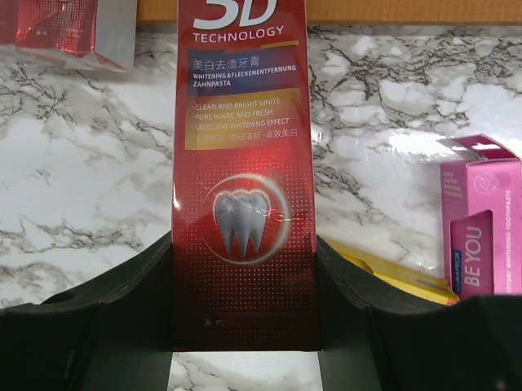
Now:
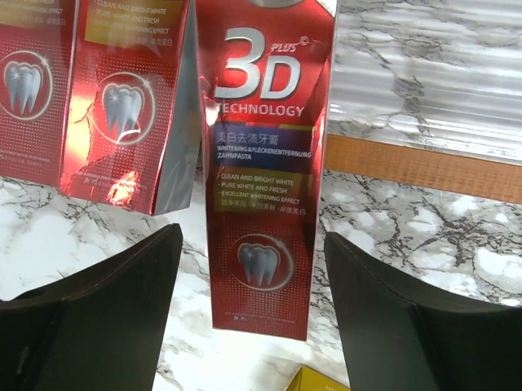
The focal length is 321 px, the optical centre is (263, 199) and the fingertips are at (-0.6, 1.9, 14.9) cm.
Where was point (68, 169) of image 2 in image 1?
[22, 26]
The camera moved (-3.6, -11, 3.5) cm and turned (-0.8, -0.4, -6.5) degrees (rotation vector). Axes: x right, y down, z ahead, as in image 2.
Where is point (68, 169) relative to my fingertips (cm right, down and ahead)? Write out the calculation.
Match in image 1: (22, 26)
Lens distortion: small
With the camera's turn undone = (22, 26) rotated by (0.8, 0.4, 6.5) degrees = (45, -5)
Shift in y = -5 - 169 = -174 px
Pixels from centre = -5 - 199 = -204 px
Depth = (focal length × move down - pixels from centre × move ahead) / shift = (321 × (-11) - (-204) × 3.5) / (-174) = (-3531 - (-714)) / (-174) = -2817 / (-174) = 16.2 cm
Right of the camera = (x - centre x) × depth / focal length = (68 - 263) × 16.2 / 321 = -9.8 cm
Down from the camera = (y - centre y) × depth / focal length = (169 - 199) × 16.2 / 321 = -1.5 cm
From the fingertips = (right, down, depth) - fingertips = (-9.8, -1.5, 16.2) - (-0.6, 1.9, 14.9) = (-9.2, -3.4, 1.3) cm
Between the fingers? no
